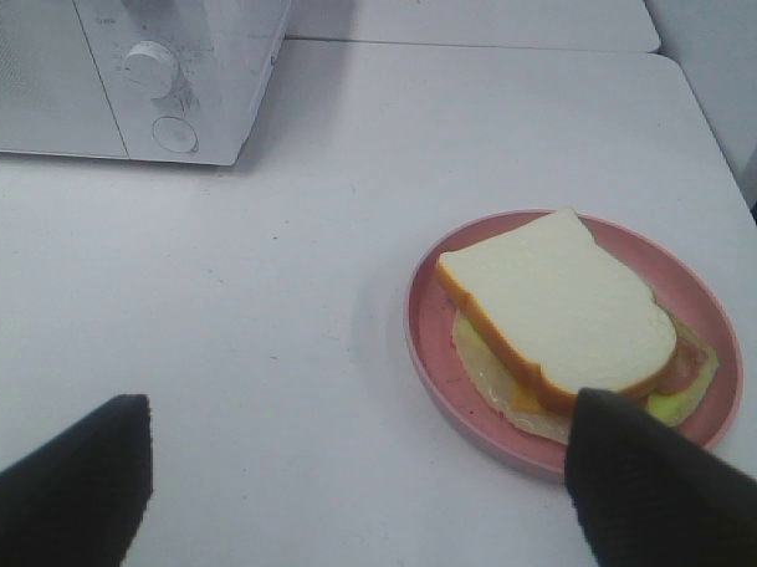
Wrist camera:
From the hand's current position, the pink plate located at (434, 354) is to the right.
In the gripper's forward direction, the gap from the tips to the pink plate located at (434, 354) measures 10.2in.
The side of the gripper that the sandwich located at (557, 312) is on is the right.
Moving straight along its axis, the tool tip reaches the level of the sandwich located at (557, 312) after 9.1in.
